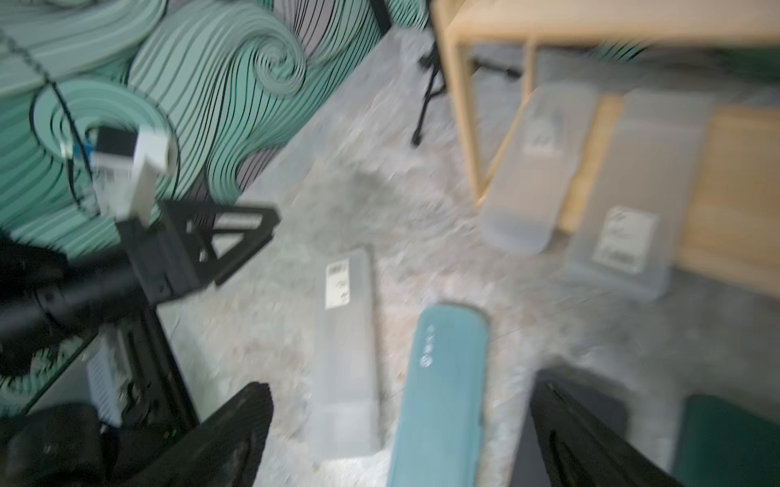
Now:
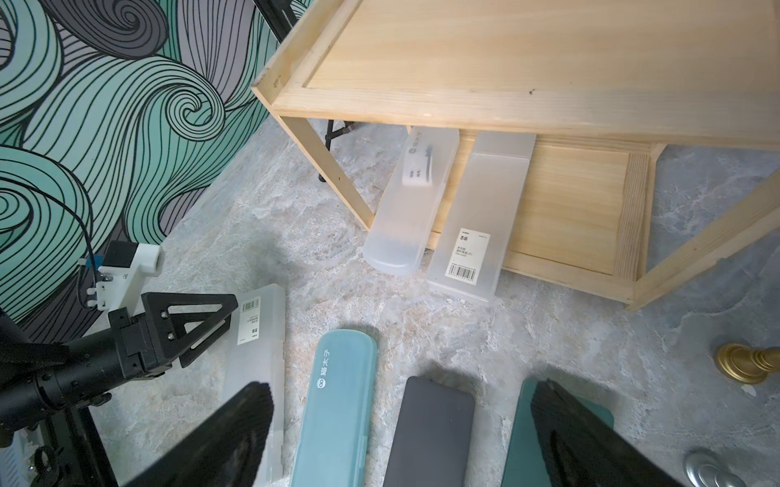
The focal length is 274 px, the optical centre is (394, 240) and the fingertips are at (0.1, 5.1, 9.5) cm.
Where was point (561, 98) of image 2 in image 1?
out of view
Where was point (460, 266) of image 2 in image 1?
[615, 250]
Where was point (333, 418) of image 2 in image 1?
[440, 401]
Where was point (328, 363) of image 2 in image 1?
[434, 340]
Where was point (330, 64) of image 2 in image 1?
out of view
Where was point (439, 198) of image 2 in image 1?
[571, 172]
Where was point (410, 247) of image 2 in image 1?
[535, 223]
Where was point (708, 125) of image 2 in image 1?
out of view
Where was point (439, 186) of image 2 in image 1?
[571, 159]
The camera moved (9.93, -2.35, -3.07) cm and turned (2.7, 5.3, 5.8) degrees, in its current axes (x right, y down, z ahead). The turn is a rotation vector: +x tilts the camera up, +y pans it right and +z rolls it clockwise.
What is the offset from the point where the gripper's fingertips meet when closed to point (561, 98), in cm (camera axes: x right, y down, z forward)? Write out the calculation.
In image 1: out of view, so can't triangulate
Estimated depth ≈ 13.0 cm
Right of the camera ≈ 7.9 cm
Down from the camera ≈ -6.3 cm
From the fingertips = (right, down, depth) - fingertips = (7.9, -6.3, 13.0) - (0.1, 5.1, 9.5) = (7.8, -11.4, 3.5) cm
Between the fingers? no
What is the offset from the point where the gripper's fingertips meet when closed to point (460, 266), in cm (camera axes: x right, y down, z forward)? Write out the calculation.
In image 1: (615, 250)
Lens distortion: small
Without the rotation = (615, 250) rotated by (-2.7, -5.3, -5.8) degrees = (577, 242)
Disparity in x = 577 - 460 = 117 px
Pixels from centre = 577 - 394 = 183 px
Depth = (focal length * move right - pixels from centre * move ahead) / disparity = (274 * 9.93 - 183 * (-3.07)) / 117 = (2720.82 - (-561.81)) / 117 = 3282.63 / 117 = 28.1 cm
Right of the camera ≈ 6.7 cm
Down from the camera ≈ 2.5 cm
From the fingertips = (right, down, depth) - fingertips = (6.7, 2.5, 28.1) - (0.1, 5.1, 9.5) = (6.6, -2.6, 18.6) cm
Between the fingers? no
